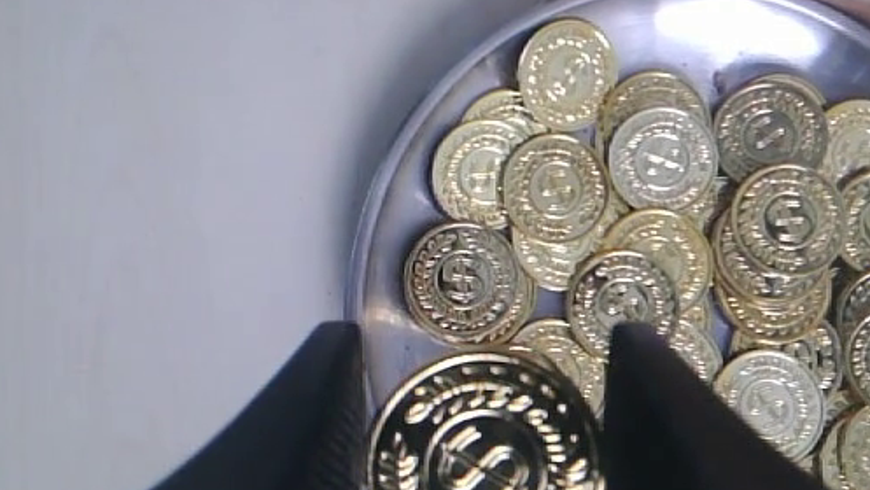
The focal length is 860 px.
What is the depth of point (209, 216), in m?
0.266
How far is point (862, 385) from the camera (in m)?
0.261
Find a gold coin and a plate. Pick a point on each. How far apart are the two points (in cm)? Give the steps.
Gold coin: pixel (569, 65), depth ≈ 26.9 cm
Plate: pixel (720, 30), depth ≈ 27.6 cm
Difference in the image plane ≈ 5.0 cm
Depth difference = 27.6 - 26.9 = 0.7 cm
Total distance = √(difference in the image plane² + depth difference²) = √(5.0² + 0.7²) = 5.0 cm
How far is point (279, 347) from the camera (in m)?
0.263
